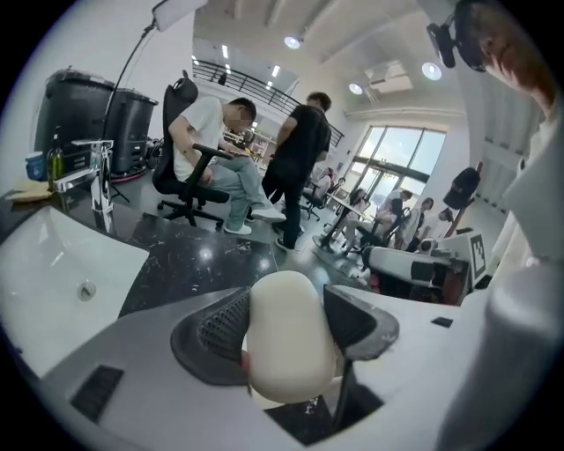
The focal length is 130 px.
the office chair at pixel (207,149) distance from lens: 60.9 centimetres
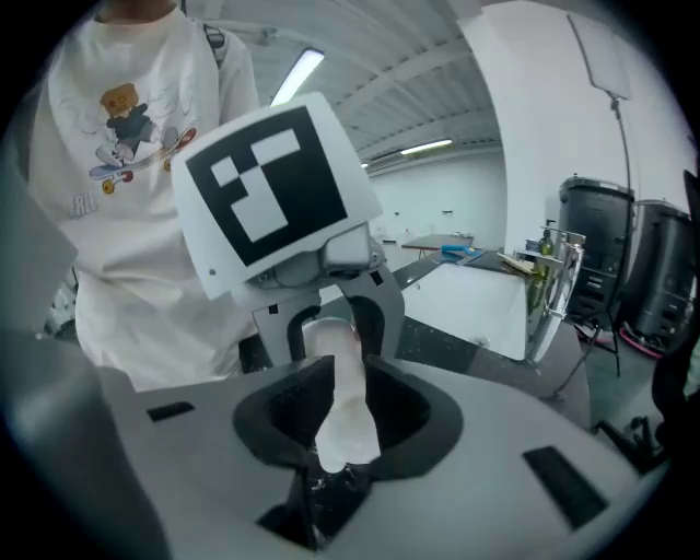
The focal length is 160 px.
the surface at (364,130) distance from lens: 298.8 centimetres
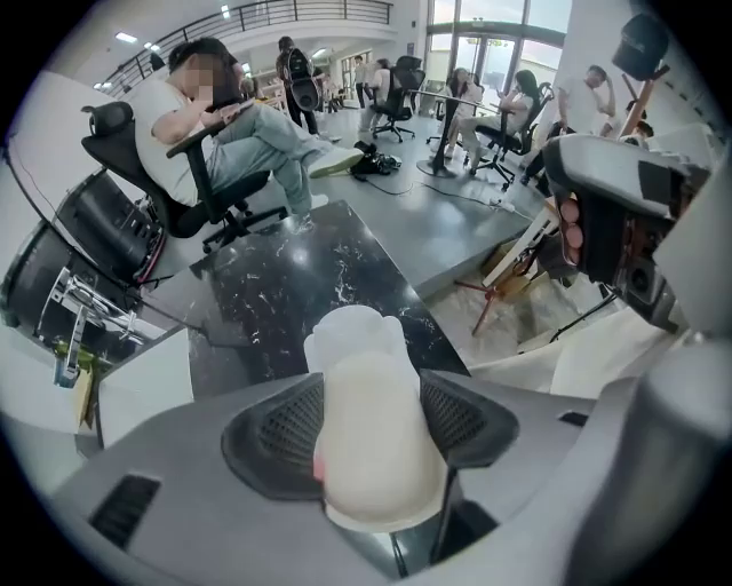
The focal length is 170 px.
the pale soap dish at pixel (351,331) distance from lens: 11.5 centimetres
